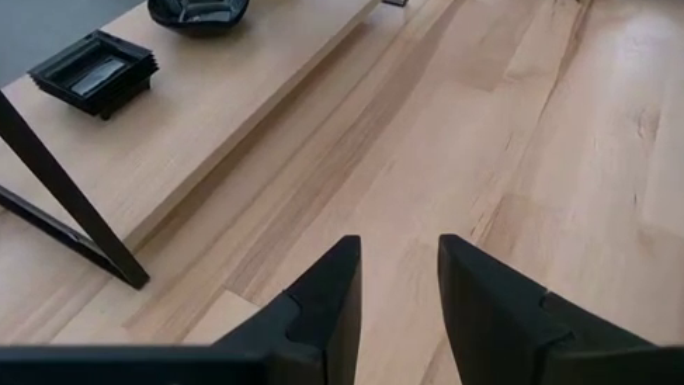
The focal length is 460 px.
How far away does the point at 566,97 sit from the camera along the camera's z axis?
0.406 metres

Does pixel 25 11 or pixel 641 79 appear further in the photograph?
pixel 25 11

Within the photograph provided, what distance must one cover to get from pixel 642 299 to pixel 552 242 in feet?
0.209

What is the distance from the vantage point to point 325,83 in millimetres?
432

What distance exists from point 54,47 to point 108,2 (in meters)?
0.427

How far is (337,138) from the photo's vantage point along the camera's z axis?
0.385m

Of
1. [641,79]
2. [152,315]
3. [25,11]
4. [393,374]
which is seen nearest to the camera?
[393,374]

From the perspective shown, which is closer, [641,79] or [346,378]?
[346,378]

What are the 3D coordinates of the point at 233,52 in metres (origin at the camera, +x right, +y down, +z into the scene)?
(-0.092, -0.120, 0.391)

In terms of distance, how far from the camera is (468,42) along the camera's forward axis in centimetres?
46.4

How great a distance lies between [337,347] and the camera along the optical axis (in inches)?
2.75

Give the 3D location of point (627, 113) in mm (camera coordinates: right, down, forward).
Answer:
(253, -71, 389)

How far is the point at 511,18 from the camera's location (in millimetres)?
490

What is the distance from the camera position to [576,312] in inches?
2.58

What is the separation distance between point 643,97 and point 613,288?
0.213m

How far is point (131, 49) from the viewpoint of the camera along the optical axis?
342 millimetres

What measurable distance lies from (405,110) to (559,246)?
0.571 feet

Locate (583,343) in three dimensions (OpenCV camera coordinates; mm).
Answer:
(31, 19, 57)

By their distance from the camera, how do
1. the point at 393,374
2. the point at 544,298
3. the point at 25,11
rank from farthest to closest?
the point at 25,11 > the point at 393,374 > the point at 544,298

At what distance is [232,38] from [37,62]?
2127 millimetres

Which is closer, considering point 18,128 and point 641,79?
point 18,128

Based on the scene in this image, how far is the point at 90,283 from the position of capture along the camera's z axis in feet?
1.021
